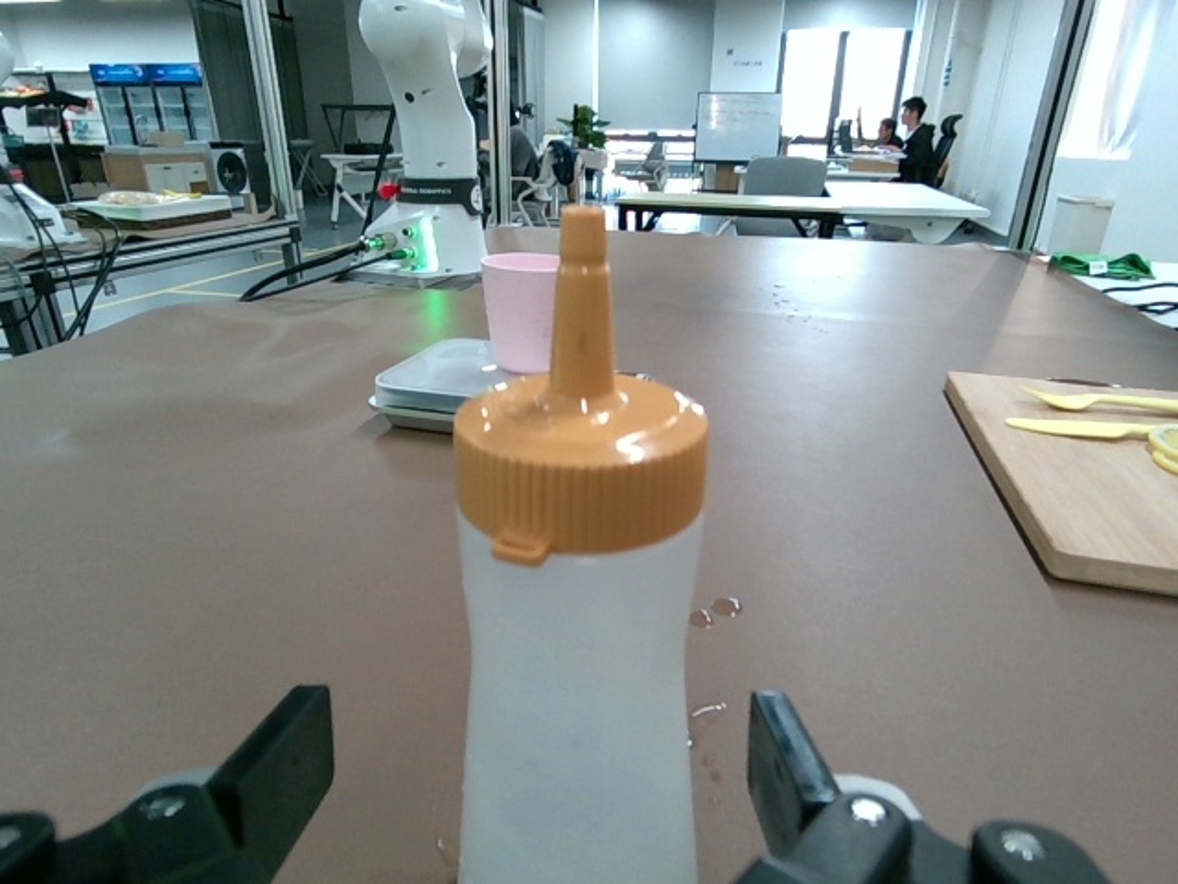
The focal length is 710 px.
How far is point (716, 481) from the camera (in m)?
0.482
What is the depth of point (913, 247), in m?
1.541
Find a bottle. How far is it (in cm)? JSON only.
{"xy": [582, 459], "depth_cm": 12.3}
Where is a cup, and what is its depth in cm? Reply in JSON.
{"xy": [518, 277], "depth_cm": 51.8}
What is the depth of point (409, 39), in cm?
92.8
